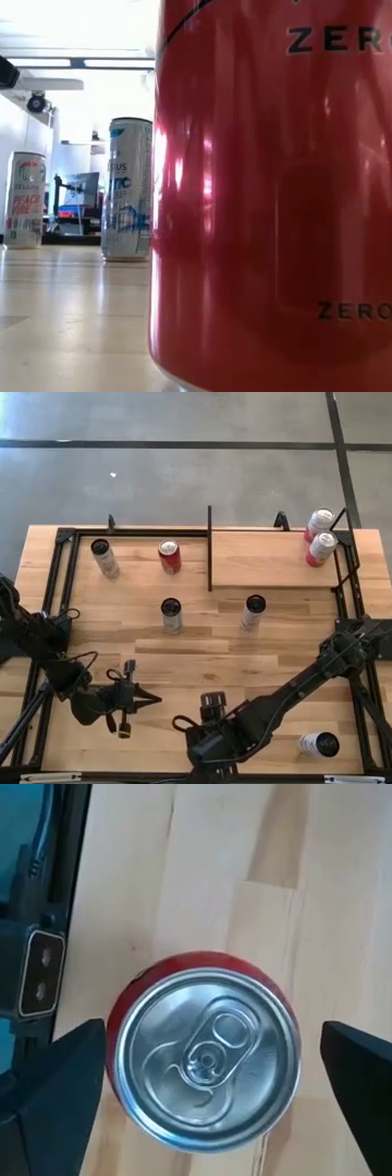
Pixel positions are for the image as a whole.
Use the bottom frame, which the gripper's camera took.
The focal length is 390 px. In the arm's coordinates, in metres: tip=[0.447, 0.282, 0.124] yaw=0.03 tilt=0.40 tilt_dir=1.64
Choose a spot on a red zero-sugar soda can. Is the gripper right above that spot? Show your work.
Red zero-sugar soda can: at (203, 1051)
Where the gripper would land: (223, 1034)
Error right in the picture ≈ -0.005 m
Error up in the picture ≈ -0.005 m
Picture right, in the arm's axes = (cos(yaw), sin(yaw)) = (cos(0.03), sin(0.03)) = (1.000, 0.030)
Picture up, in the arm's axes = (-sin(yaw), cos(yaw)) = (-0.030, 1.000)
Move = error right × picture right + error up × picture up = -0.005 × (1.000, 0.030) + (-0.005) × (-0.030, 1.000) = (-0.005, -0.005) m
New position = tip + move = (0.447, 0.282) + (-0.005, -0.005) = (0.442, 0.277) m
Distance to move = √((-0.005)² + (-0.005)²) = 0.007 m
Lined up (within 0.02 m)? 0.007 < 0.02, so yes
